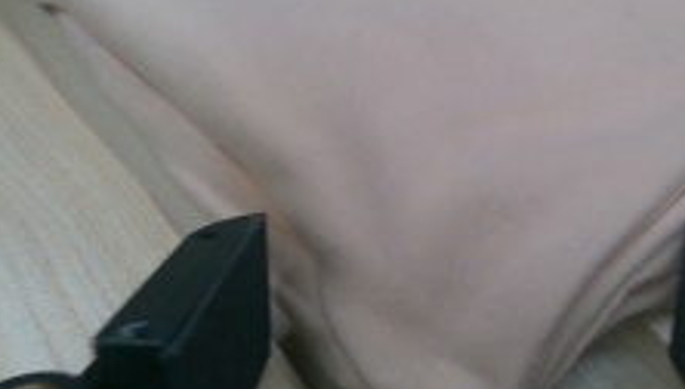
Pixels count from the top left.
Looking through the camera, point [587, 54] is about 10 centimeters away.
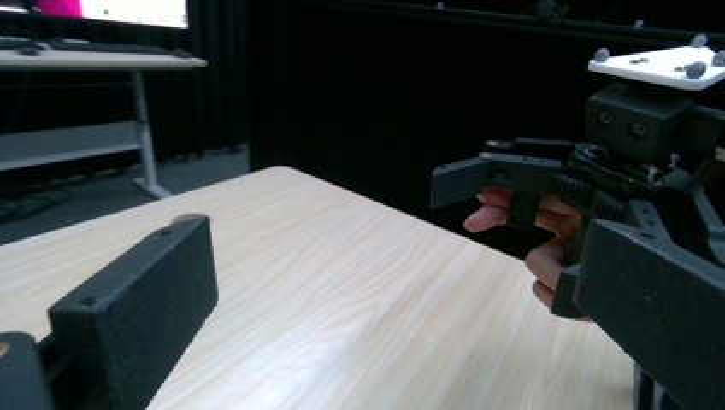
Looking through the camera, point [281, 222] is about 53 centimeters away.
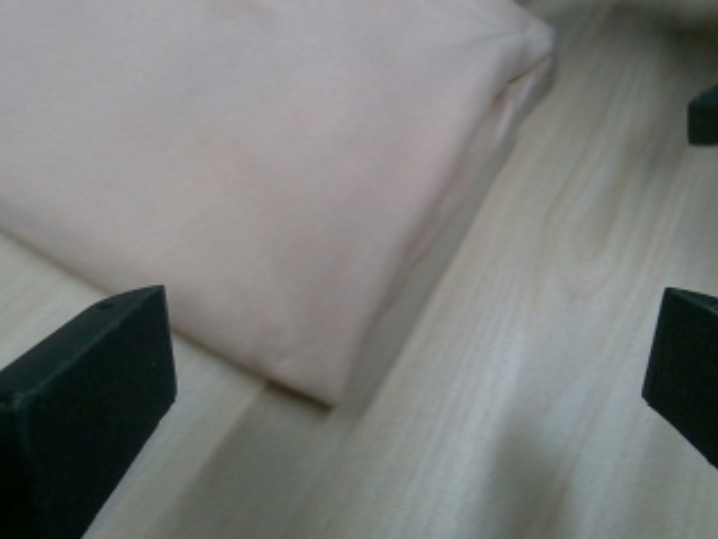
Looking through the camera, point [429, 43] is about 19 centimeters away.
